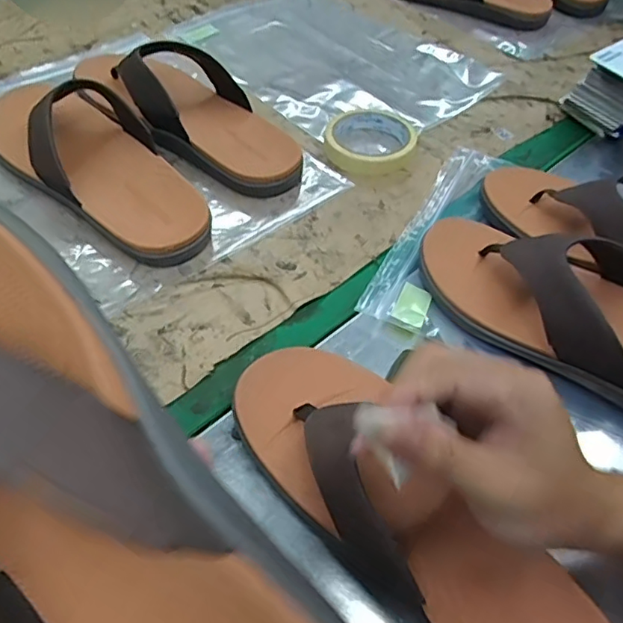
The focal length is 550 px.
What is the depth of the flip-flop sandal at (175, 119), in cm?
58.0
